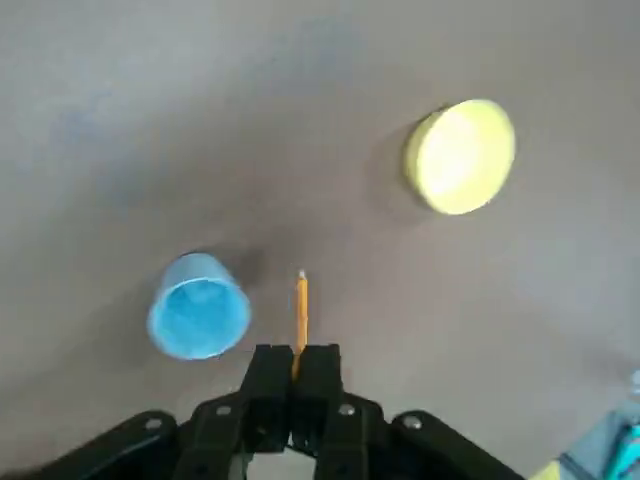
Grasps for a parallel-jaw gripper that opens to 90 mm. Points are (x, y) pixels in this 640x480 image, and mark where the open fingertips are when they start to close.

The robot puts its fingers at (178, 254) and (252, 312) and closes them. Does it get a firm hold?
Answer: Yes

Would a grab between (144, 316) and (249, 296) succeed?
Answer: Yes

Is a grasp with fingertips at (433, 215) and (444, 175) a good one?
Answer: Yes

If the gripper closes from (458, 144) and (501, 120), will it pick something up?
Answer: Yes

